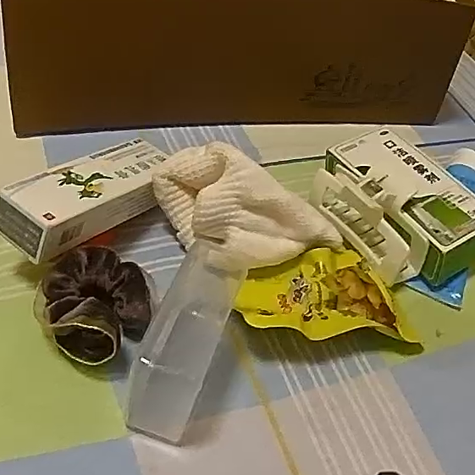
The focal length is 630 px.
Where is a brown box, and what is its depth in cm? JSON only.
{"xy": [147, 8], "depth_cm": 36.4}
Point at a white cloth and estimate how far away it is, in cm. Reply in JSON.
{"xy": [213, 191], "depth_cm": 34.0}
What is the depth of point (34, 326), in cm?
33.7
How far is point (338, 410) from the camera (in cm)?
31.3
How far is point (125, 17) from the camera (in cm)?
36.7
